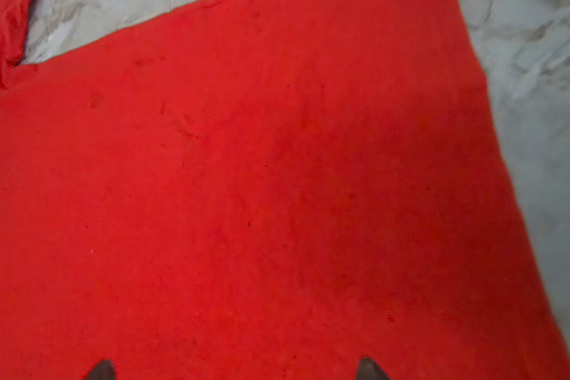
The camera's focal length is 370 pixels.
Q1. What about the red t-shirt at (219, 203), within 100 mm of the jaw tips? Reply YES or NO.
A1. NO

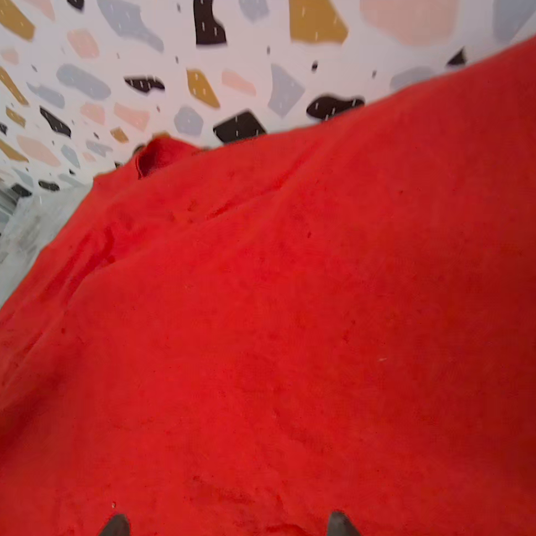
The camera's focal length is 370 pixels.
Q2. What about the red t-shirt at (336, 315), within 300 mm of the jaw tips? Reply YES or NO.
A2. YES

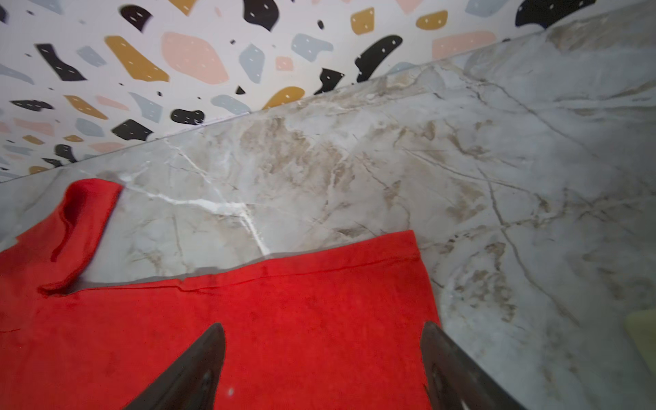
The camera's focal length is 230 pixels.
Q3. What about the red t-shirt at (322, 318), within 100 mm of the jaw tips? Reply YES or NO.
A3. YES

